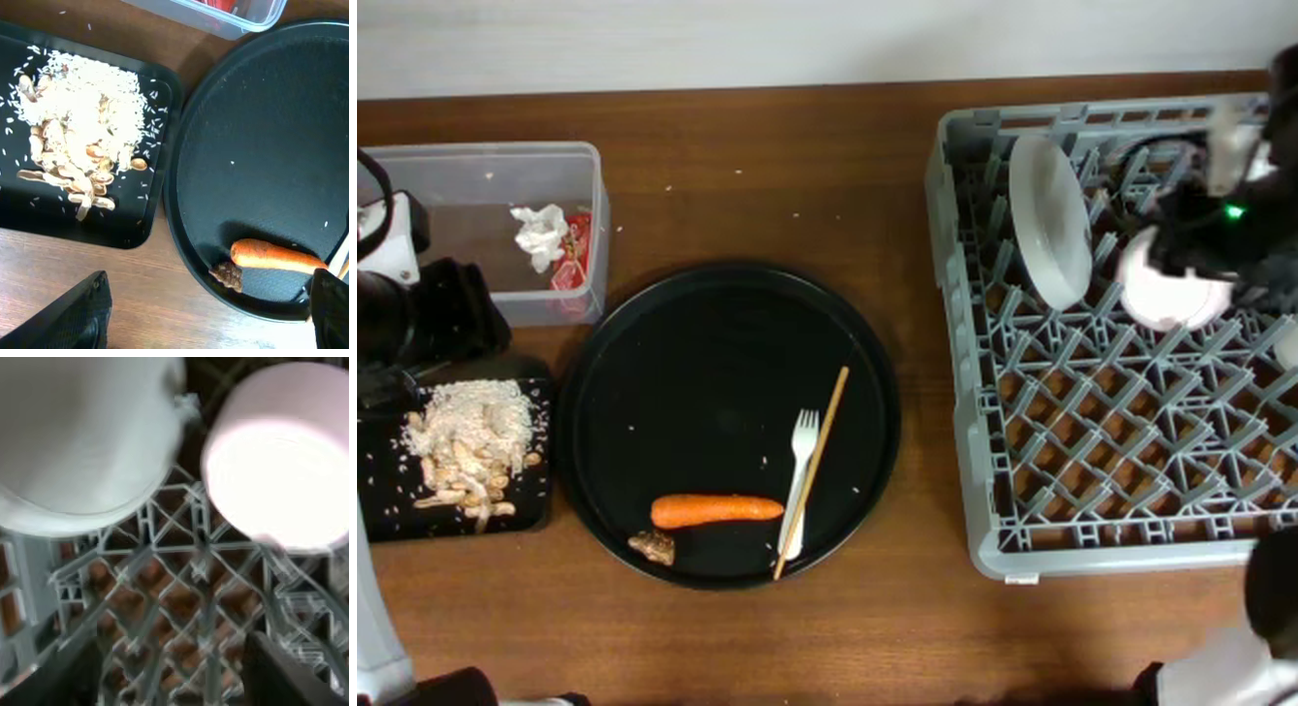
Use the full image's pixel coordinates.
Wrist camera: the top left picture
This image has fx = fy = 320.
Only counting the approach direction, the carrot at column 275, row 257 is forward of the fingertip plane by 0.22 m.
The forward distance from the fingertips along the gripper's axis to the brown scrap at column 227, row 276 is 0.21 m.
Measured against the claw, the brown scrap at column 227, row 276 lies right.
